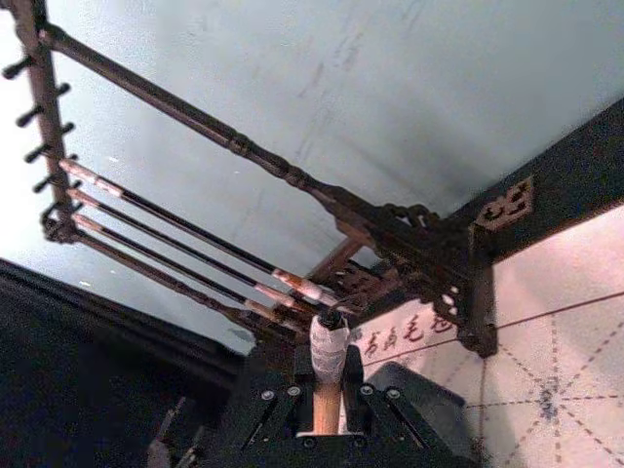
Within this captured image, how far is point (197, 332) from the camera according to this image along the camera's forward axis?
1032 mm

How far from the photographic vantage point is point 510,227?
0.942 feet

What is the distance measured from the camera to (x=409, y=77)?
28.9cm

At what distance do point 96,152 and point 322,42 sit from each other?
34.9cm

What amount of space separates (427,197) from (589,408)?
23.9cm

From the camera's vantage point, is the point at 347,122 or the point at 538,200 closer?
the point at 538,200

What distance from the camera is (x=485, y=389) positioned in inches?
9.25

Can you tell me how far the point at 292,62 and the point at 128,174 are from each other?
0.305 metres

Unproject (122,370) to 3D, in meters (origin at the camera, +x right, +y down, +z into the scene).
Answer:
(-0.474, 0.346, 0.964)

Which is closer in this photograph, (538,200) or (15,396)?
(538,200)

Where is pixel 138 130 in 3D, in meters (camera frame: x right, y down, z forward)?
(-0.193, -0.118, 0.431)

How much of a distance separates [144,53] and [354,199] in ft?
0.789

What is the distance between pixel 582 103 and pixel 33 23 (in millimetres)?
348

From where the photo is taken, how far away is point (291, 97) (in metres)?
0.334

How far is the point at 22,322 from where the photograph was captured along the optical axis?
93.5cm

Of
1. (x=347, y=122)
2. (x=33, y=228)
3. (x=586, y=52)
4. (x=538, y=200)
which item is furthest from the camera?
(x=33, y=228)

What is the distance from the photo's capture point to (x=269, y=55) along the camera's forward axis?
12.07 inches

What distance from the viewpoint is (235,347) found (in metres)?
1.042

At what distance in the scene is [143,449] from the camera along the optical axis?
90.2 cm

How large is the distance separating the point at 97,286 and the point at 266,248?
623mm

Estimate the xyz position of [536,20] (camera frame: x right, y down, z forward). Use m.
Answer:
(0.140, -0.132, 0.234)

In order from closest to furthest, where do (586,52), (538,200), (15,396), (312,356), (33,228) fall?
(312,356), (586,52), (538,200), (33,228), (15,396)

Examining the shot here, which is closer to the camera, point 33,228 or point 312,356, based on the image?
point 312,356
